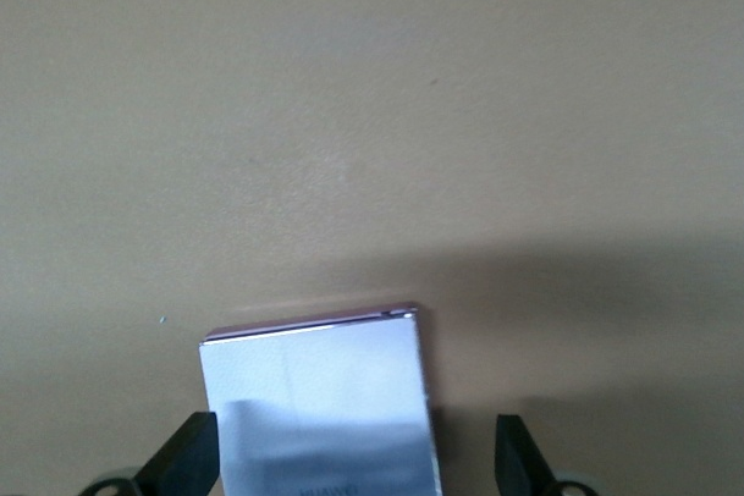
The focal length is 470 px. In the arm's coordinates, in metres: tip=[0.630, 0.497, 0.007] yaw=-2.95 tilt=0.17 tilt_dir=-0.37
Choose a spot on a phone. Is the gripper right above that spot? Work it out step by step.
Phone: at (315, 398)
Where the gripper would land: (362, 426)
Offset right in the picture ≈ -0.013 m
Offset up in the picture ≈ 0.014 m
Picture right, in the arm's axes = (cos(yaw), sin(yaw)) = (cos(-2.95), sin(-2.95)) = (-0.982, -0.190)
Picture up, in the arm's axes = (-sin(yaw), cos(yaw)) = (0.190, -0.982)
Move = offset right × picture right + offset up × picture up = -0.013 × (-0.982, -0.190) + 0.014 × (0.190, -0.982) = (0.015, -0.011) m
Goal = tip + move = (0.630, 0.497) + (0.015, -0.011) = (0.645, 0.486) m
Distance to move = √(0.015² + (-0.011)²) = 0.019 m
Lined up (within 0.02 m)? 0.019 < 0.02, so yes
